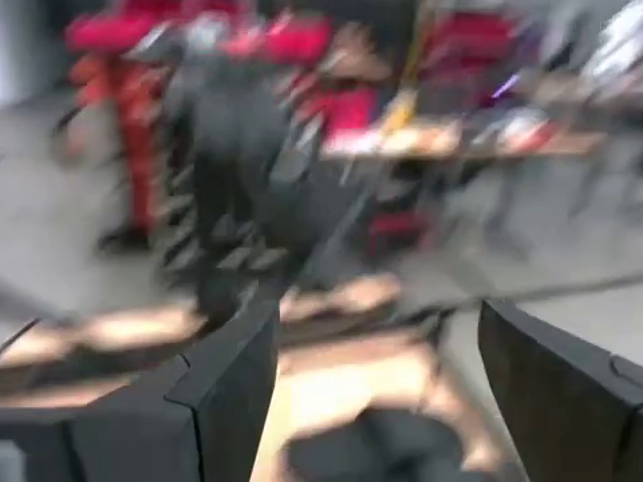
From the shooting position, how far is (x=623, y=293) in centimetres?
266.5

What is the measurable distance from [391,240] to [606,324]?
1.426 metres

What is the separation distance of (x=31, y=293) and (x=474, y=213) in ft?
10.114

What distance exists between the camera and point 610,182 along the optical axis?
450.3cm

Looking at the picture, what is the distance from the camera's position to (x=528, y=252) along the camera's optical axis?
10.203 feet

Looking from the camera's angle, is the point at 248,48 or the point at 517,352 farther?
the point at 248,48

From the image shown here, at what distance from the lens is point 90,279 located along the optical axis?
8.257 feet

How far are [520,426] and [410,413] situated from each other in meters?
0.504

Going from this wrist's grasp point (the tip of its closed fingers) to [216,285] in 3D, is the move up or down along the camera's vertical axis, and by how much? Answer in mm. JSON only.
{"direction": "down", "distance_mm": 50}

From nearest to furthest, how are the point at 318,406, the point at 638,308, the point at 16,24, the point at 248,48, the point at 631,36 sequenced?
1. the point at 318,406
2. the point at 248,48
3. the point at 638,308
4. the point at 631,36
5. the point at 16,24

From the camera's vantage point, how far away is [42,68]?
17.150 ft

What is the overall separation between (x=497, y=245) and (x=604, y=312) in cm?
88.0

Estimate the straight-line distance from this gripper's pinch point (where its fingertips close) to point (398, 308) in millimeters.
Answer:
797

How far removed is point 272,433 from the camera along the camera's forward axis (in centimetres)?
63.4

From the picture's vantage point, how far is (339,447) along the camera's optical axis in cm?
52.9

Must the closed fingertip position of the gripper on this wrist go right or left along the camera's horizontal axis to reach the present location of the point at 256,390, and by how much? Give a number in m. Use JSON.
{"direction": "left", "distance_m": 0.027}

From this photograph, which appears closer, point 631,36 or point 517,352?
point 517,352

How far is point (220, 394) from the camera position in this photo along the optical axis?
67 mm

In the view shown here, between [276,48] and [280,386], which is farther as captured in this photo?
[276,48]

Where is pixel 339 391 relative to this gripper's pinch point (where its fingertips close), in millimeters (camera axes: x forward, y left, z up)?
(599, -16, -228)

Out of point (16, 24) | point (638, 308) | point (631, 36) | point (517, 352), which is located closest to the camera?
point (517, 352)

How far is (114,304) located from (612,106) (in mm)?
3944

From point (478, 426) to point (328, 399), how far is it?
23.2 centimetres

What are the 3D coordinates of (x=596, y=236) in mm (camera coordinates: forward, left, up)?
(3383, -2213, 38)

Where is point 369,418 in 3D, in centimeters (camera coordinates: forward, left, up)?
(53.6, -6.0, -22.2)

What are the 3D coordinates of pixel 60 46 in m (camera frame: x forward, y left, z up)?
(5.237, 3.112, 2.330)

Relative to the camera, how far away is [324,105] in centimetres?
246.5
